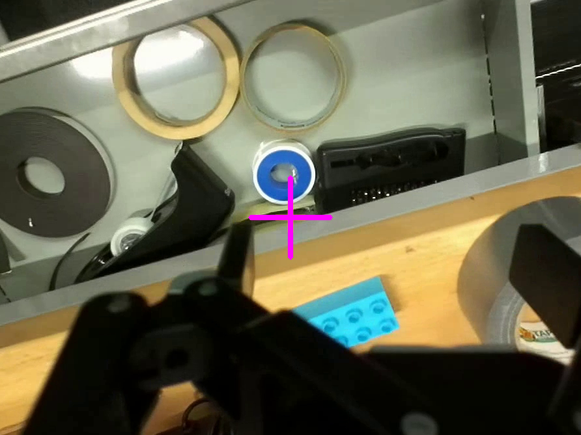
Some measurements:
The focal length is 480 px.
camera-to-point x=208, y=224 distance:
41 cm
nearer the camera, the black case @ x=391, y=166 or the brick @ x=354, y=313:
the brick
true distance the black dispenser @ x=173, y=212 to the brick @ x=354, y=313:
18 cm
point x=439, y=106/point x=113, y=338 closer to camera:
point x=113, y=338
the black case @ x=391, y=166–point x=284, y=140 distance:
9 cm
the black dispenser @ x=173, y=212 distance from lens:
40 cm
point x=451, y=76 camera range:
39 cm
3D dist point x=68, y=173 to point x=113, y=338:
36 cm
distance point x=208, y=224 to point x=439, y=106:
22 cm
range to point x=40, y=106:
40 cm
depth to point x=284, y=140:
41 cm
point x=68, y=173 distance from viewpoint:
42 cm
